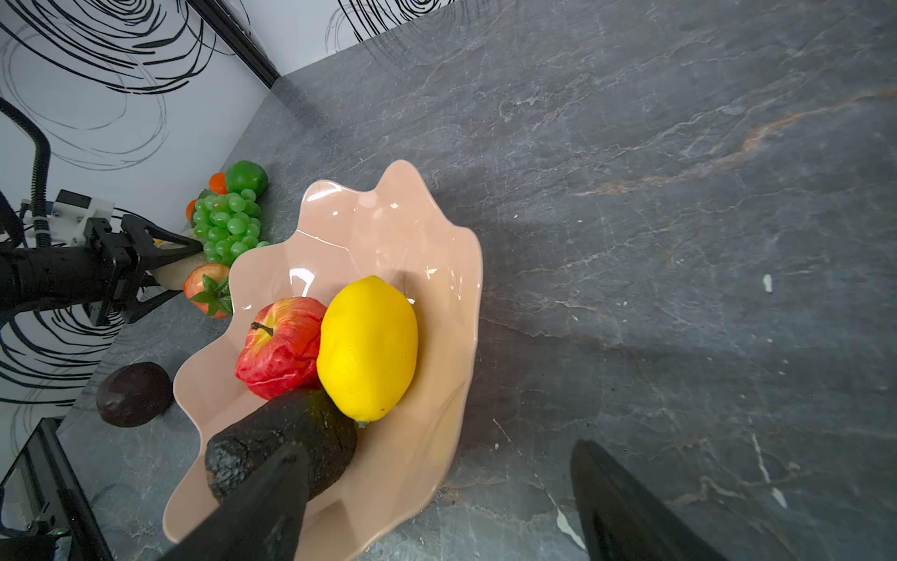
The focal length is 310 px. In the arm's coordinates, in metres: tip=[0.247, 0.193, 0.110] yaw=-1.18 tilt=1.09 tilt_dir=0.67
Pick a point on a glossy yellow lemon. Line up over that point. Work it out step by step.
Glossy yellow lemon: pixel (369, 326)
Going straight down, the gripper lands at: (521, 469)
Gap right in the picture: about -0.062 m
Gap up in the picture: about 0.068 m
Picture right, in the arm's axes = (cos(yaw), sin(yaw)) = (cos(-1.18), sin(-1.18)) = (0.381, -0.925)
Picture up, in the arm's axes = (-sin(yaw), cos(yaw)) = (0.925, 0.381)
Move = gap right * picture right + gap up * picture up = -0.062 * (0.381, -0.925) + 0.068 * (0.925, 0.381) = (0.039, 0.083) m
New position = tip + move = (0.247, 0.193) + (0.039, 0.083) = (0.286, 0.276) m
Distance to move = sqrt(0.039^2 + 0.083^2) = 0.092 m
Lined up before moving (within 0.02 m)? 0.092 >= 0.02, so no
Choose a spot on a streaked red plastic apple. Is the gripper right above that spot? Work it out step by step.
Streaked red plastic apple: pixel (278, 357)
Going straight down, the gripper lands at: (521, 469)
Gap right in the picture: about -0.123 m
Gap up in the picture: about 0.057 m
Picture right, in the arm's axes = (cos(yaw), sin(yaw)) = (cos(-1.18), sin(-1.18)) = (0.381, -0.925)
Picture up, in the arm's axes = (-sin(yaw), cos(yaw)) = (0.925, 0.381)
Move = gap right * picture right + gap up * picture up = -0.123 * (0.381, -0.925) + 0.057 * (0.925, 0.381) = (0.006, 0.135) m
New position = tip + move = (0.247, 0.193) + (0.006, 0.135) = (0.253, 0.328) m
Distance to move = sqrt(0.006^2 + 0.135^2) = 0.135 m
Lined up (within 0.02 m)? 0.135 >= 0.02, so no
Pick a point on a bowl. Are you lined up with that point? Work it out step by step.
Bowl: pixel (384, 232)
Going straight down, the gripper lands at: (521, 469)
Gap right in the picture: about -0.079 m
Gap up in the picture: about 0.158 m
Picture right, in the arm's axes = (cos(yaw), sin(yaw)) = (cos(-1.18), sin(-1.18)) = (0.381, -0.925)
Picture up, in the arm's axes = (-sin(yaw), cos(yaw)) = (0.925, 0.381)
Move = gap right * picture right + gap up * picture up = -0.079 * (0.381, -0.925) + 0.158 * (0.925, 0.381) = (0.116, 0.133) m
New position = tip + move = (0.247, 0.193) + (0.116, 0.133) = (0.363, 0.326) m
Distance to move = sqrt(0.116^2 + 0.133^2) = 0.176 m
Lined up (within 0.02 m)? 0.176 >= 0.02, so no
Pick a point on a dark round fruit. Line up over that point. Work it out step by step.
Dark round fruit: pixel (135, 396)
Going straight down, the gripper lands at: (521, 469)
Gap right in the picture: about -0.384 m
Gap up in the picture: about 0.071 m
Picture right, in the arm's axes = (cos(yaw), sin(yaw)) = (cos(-1.18), sin(-1.18)) = (0.381, -0.925)
Picture up, in the arm's axes = (-sin(yaw), cos(yaw)) = (0.925, 0.381)
Move = gap right * picture right + gap up * picture up = -0.384 * (0.381, -0.925) + 0.071 * (0.925, 0.381) = (-0.081, 0.382) m
New position = tip + move = (0.247, 0.193) + (-0.081, 0.382) = (0.166, 0.575) m
Distance to move = sqrt((-0.081)^2 + 0.382^2) = 0.390 m
Lined up before moving (within 0.02 m)? 0.390 >= 0.02, so no
